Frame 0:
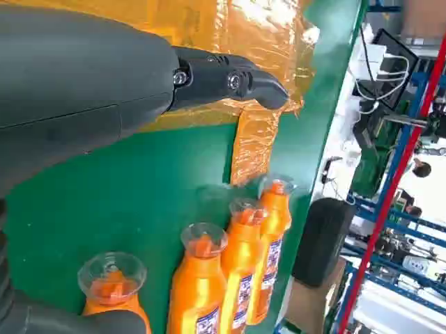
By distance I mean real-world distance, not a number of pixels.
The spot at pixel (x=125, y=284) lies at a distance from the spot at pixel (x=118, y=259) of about 1.2 in.
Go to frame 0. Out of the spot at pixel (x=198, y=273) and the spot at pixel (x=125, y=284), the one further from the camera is the spot at pixel (x=198, y=273).
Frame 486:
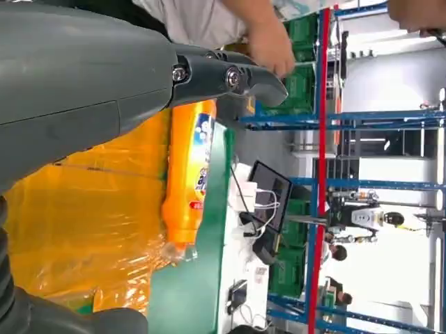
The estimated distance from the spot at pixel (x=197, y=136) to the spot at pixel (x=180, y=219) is 5.4 in.
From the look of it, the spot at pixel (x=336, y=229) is 127.1 in from the camera.
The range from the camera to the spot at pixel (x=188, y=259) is 23.1 in.
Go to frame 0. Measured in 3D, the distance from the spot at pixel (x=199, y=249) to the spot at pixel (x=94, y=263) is 5.3 in.
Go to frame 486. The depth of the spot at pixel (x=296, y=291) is 81.6 in.
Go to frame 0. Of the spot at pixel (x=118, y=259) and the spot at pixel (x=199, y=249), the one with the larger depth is the spot at pixel (x=199, y=249).
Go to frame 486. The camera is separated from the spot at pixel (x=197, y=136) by 18.3 in.
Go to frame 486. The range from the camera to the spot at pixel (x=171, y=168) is 18.6 in.
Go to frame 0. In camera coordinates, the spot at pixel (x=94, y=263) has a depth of 11.3 in.
